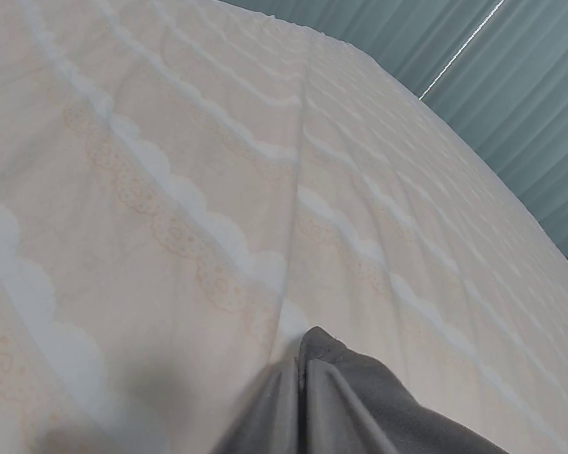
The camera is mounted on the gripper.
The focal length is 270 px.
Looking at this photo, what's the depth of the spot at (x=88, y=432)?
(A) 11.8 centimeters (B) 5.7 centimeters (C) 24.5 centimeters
(B)

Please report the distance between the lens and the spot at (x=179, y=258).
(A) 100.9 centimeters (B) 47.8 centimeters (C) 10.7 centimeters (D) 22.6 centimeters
(C)

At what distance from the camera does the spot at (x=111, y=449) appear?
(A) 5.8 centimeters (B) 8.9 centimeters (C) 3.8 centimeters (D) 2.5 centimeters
(A)

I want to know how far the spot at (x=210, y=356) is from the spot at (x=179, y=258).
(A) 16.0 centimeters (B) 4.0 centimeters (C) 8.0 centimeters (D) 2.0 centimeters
(B)

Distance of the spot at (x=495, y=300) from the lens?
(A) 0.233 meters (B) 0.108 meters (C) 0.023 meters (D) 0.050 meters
(A)

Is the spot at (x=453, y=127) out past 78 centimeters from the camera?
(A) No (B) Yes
(B)

